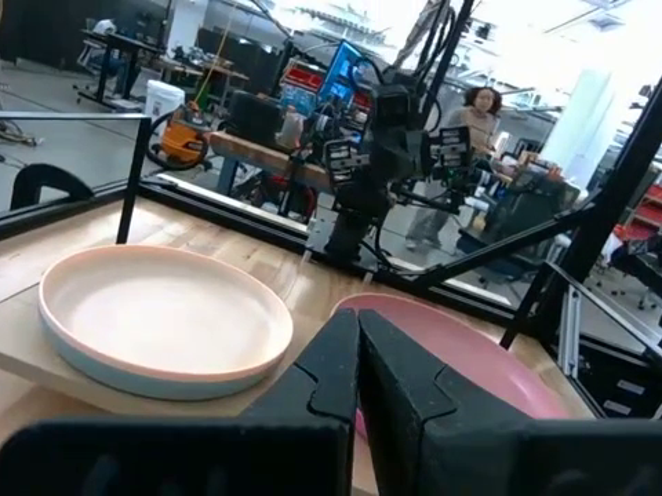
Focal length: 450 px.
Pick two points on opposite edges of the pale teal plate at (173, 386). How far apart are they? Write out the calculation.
True span ≈ 17.1 cm
Edges: (39, 310), (292, 336)
Apparent span = √((292 − 39)² + (336 − 310)²) = 254 px
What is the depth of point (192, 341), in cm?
32.9
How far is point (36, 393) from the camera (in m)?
0.303
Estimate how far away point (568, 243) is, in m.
0.712
